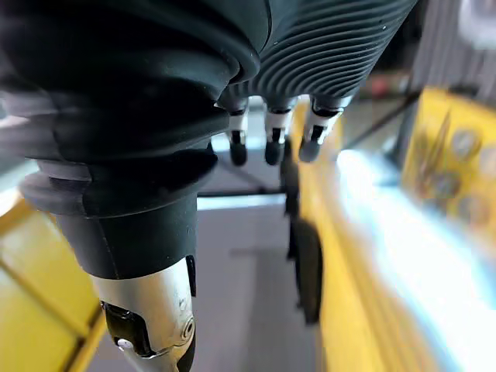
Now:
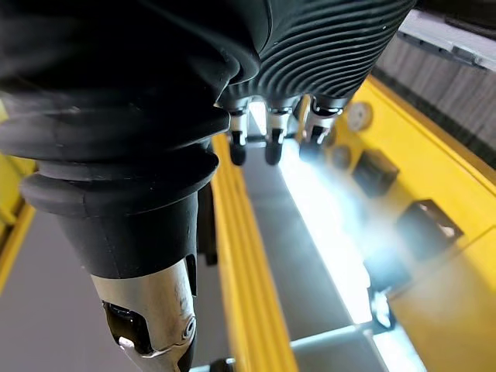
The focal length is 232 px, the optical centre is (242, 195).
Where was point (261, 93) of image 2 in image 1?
on the gripper
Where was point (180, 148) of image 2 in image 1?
on the gripper
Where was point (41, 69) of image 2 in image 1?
on the gripper
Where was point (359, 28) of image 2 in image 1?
on the gripper
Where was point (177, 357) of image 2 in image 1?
on the gripper
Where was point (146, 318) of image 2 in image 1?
on the gripper
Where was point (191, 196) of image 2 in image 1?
on the gripper
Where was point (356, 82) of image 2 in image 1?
on the gripper
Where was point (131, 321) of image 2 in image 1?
on the gripper
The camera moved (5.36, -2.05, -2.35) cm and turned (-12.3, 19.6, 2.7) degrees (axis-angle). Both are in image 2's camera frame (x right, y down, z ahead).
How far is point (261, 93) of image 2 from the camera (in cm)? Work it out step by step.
Same point in image 1: it moves with the camera, so can't triangulate
Depth ≈ 10.6 cm
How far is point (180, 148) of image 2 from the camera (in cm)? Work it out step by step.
Same point in image 1: it moves with the camera, so can't triangulate
Depth ≈ 6.0 cm
